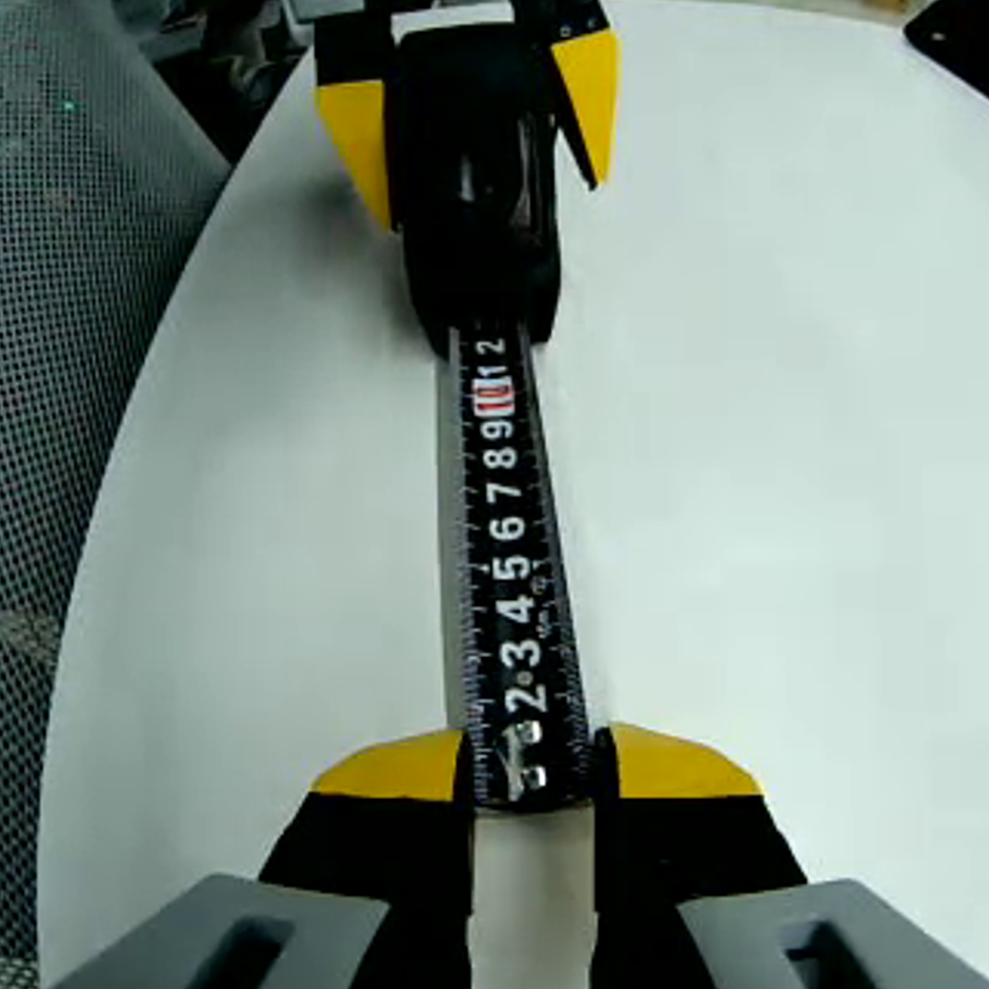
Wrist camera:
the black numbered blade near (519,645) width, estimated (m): 0.021
